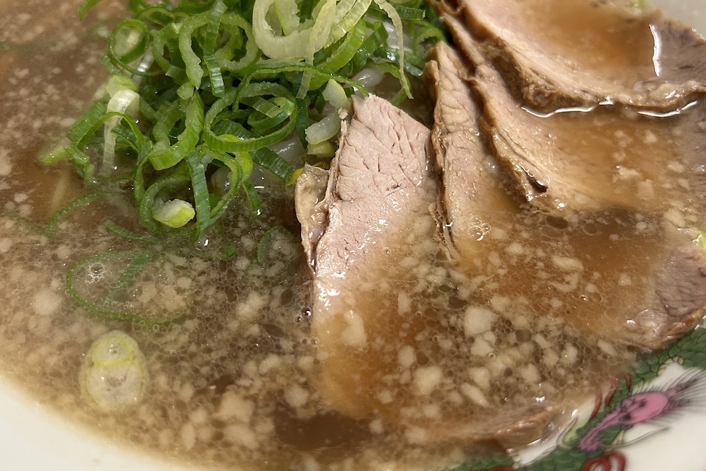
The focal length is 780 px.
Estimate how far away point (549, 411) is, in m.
0.13
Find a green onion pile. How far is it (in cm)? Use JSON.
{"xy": [246, 71], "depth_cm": 16.2}
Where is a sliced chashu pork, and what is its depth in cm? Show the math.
Pixel: (406, 299)
Endpoints: (355, 100), (464, 439)
Size in the image = √((464 − 355)² + (439 − 100)²) = 356 px
Physical size ≈ 6.7 cm
Distance = focal length × physical size ÷ size in the image = 780 × 6.7 ÷ 356 = 14.7 cm
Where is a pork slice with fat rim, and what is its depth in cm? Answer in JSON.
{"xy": [571, 34], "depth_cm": 18.9}
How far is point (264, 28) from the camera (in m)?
0.16
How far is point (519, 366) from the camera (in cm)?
14.1
